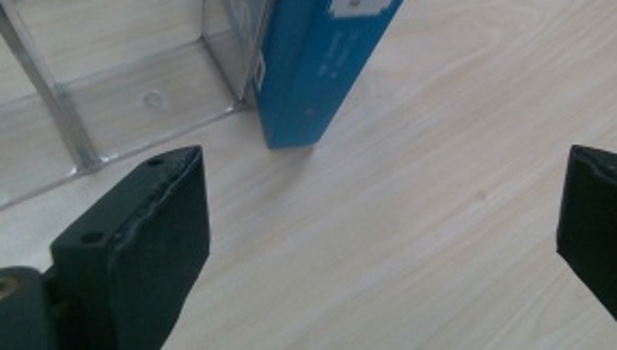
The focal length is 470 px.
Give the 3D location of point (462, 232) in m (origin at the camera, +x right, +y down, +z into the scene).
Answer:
(0.089, 0.033, 0.265)

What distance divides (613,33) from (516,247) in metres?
0.213

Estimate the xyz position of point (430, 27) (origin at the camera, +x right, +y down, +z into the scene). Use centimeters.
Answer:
(8.2, -9.9, 30.2)

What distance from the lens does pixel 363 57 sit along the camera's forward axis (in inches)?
6.68

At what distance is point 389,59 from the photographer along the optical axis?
0.286 m

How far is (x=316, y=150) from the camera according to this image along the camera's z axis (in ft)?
0.843

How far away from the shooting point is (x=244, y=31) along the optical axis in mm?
200

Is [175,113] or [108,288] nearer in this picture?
[108,288]

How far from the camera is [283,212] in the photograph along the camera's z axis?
243 millimetres

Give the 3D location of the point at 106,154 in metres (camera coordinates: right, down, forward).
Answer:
(-0.096, -0.010, 0.230)

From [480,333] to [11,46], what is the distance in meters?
0.243

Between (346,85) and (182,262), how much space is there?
12.0 cm

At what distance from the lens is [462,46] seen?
0.305m

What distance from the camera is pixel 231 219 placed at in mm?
236

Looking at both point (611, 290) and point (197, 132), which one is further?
point (197, 132)

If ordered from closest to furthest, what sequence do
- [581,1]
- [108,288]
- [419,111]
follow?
1. [108,288]
2. [419,111]
3. [581,1]

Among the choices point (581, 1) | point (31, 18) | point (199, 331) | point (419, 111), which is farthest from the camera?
point (581, 1)

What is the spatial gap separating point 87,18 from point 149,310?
219mm

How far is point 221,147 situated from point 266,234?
50 mm

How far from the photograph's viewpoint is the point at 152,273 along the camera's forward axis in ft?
0.253

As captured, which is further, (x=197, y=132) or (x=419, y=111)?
(x=419, y=111)

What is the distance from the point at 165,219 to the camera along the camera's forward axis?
0.267 feet

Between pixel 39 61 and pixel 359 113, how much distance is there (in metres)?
0.171
